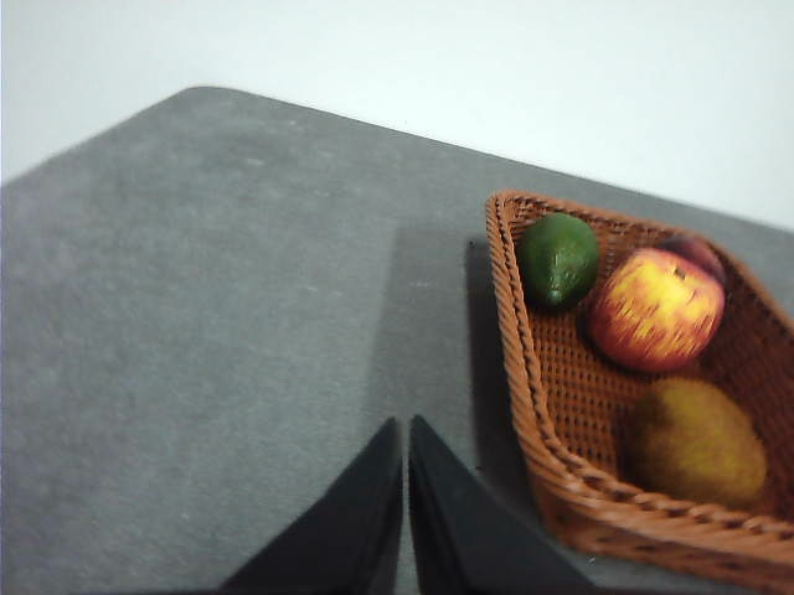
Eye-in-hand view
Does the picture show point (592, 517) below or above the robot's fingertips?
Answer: below
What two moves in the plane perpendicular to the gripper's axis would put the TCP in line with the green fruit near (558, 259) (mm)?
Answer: 97mm to the right; 33mm down
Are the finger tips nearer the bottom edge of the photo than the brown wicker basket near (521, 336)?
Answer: yes
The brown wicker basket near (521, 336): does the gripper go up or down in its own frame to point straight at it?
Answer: down
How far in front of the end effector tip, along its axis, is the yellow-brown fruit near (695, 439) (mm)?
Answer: approx. 107mm
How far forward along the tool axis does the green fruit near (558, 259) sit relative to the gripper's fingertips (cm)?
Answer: approx. 24.5cm
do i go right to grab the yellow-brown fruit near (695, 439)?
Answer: yes
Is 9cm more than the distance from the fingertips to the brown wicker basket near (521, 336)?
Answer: no
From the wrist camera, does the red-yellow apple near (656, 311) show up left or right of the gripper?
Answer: right
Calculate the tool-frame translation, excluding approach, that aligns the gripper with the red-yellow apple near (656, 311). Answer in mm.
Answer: 140mm to the right; 48mm down
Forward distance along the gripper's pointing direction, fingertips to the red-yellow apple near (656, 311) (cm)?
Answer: approx. 19.1cm
